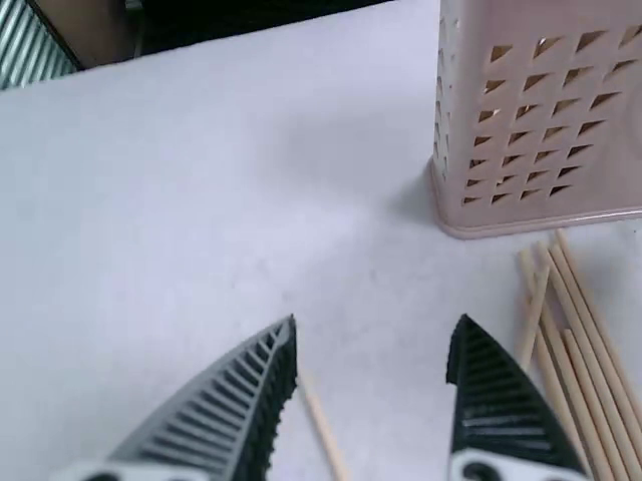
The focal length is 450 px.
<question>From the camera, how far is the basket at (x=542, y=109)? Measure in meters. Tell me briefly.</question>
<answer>About 0.223 metres.</answer>
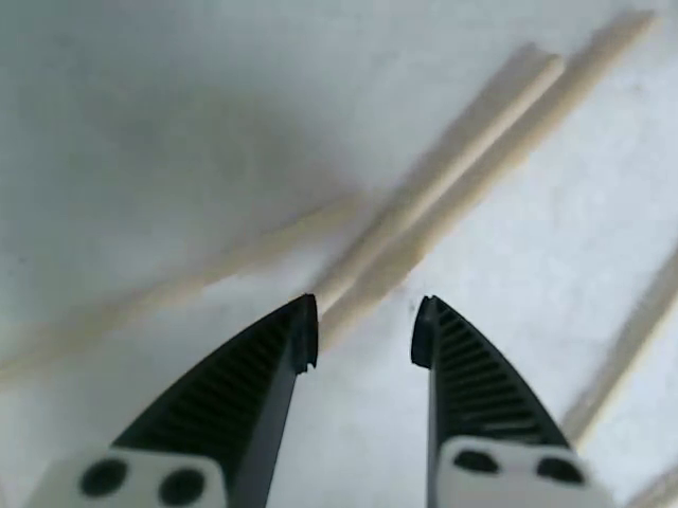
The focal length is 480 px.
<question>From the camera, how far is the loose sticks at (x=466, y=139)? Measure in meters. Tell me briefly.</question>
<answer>About 0.114 metres.</answer>
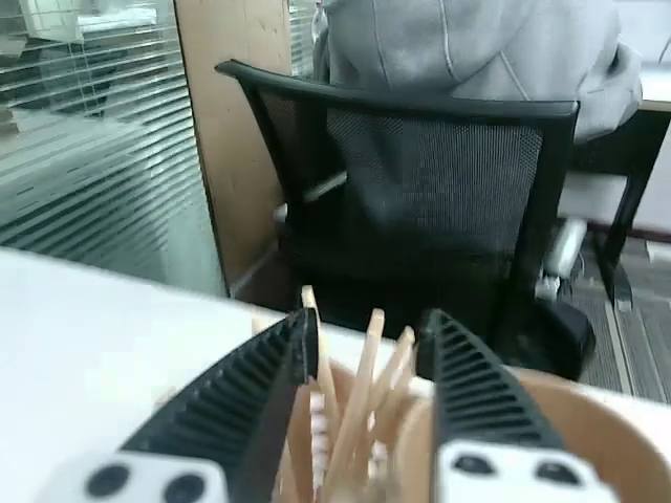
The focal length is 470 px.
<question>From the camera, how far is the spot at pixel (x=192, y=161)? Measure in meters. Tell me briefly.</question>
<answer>About 1.269 metres.</answer>
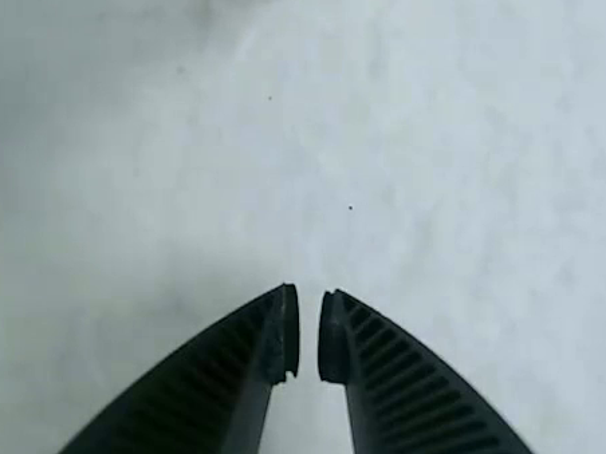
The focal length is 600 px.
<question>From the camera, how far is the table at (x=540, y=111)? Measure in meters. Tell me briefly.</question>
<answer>About 0.176 metres.</answer>
